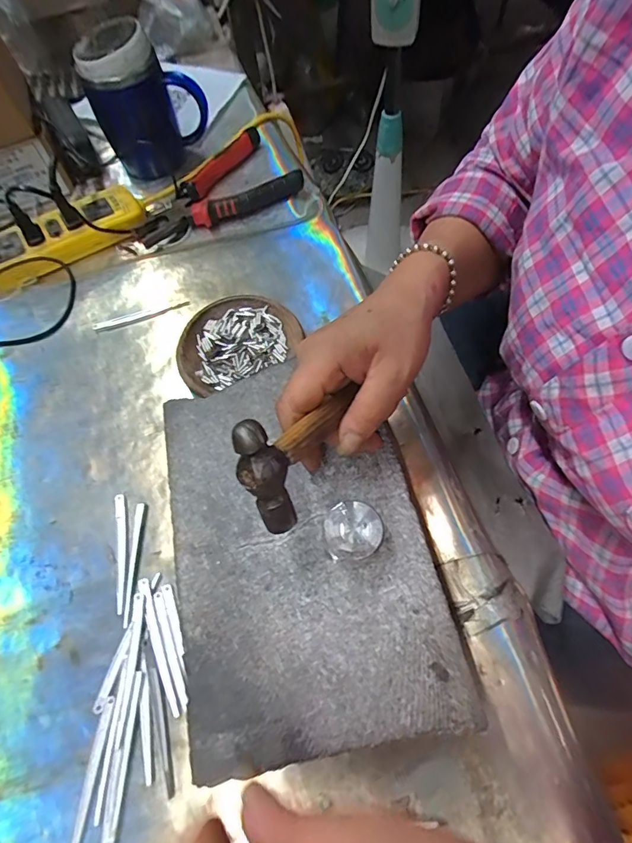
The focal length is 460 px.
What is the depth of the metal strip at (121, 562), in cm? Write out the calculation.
Edges: (120, 494), (122, 614)
Physical span across the view ≈ 9.0 cm
Span in pixels = √((122 - 120)² + (614 - 494)²) = 120 px
Depth = focal length × physical span / span in pixels = 460 × 9.0 / 120 = 34.5 cm
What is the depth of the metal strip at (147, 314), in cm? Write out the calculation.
Edges: (93, 330), (190, 303)
Physical span across the view ≈ 9.9 cm
Span in pixels = √((190 - 93)² + (330 - 303)²) = 101 px
Depth = focal length × physical span / span in pixels = 460 × 9.9 / 101 = 45.1 cm
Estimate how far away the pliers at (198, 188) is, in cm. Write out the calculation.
Edges: (133, 237), (259, 135)
Physical span across the view ≈ 18.9 cm
Span in pixels = √((259 - 133)² + (237 - 135)²) = 162 px
Depth = focal length × physical span / span in pixels = 460 × 18.9 / 162 = 53.7 cm
